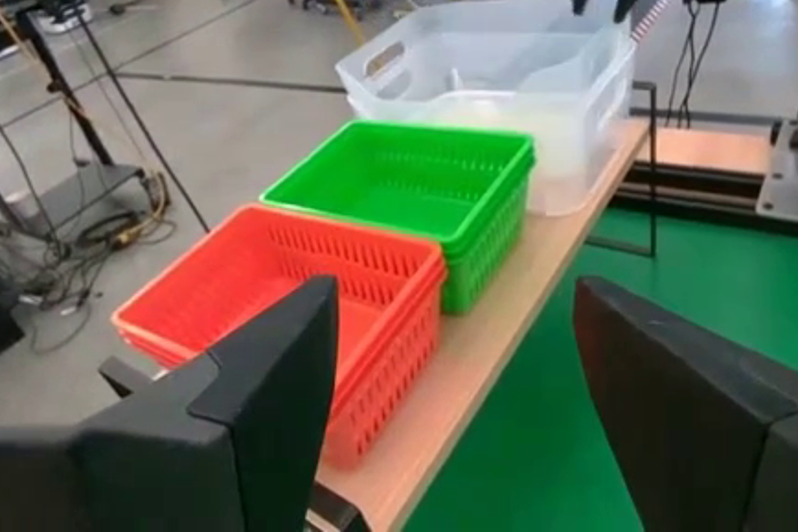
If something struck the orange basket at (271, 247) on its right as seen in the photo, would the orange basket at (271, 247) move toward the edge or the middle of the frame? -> the edge
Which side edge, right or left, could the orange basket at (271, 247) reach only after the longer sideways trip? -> right
